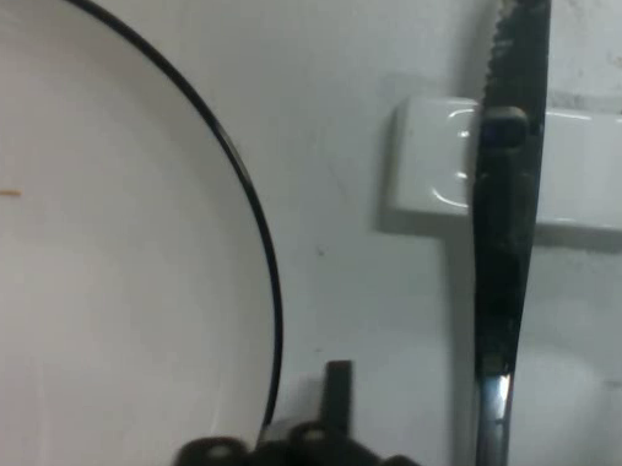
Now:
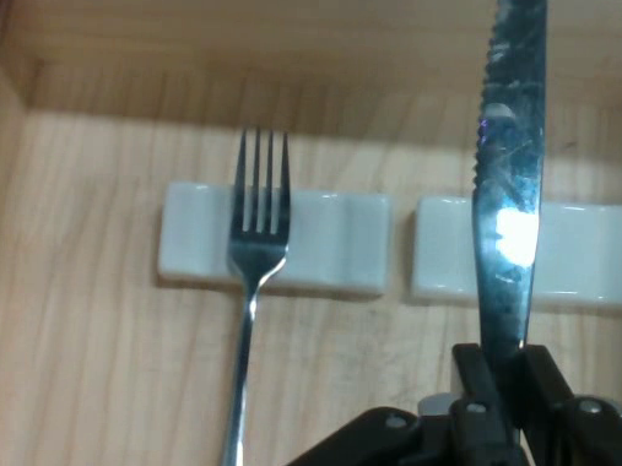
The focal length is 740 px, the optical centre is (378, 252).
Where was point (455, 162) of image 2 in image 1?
out of view
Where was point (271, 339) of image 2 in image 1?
out of view
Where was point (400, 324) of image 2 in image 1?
out of view
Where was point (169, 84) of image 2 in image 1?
out of view
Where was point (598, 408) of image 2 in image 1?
on the gripper
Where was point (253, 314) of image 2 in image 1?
out of view
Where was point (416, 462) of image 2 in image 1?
moved
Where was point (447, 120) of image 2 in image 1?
out of view
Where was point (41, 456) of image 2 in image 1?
out of view
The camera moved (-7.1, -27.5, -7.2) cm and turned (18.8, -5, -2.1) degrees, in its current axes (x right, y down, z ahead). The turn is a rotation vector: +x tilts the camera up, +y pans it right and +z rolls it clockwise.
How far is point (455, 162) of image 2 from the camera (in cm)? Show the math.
In image 1: out of view, so can't triangulate
Depth by eye: about 34.9 cm
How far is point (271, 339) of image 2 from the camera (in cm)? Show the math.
In image 1: out of view, so can't triangulate
Depth by eye: about 33.4 cm
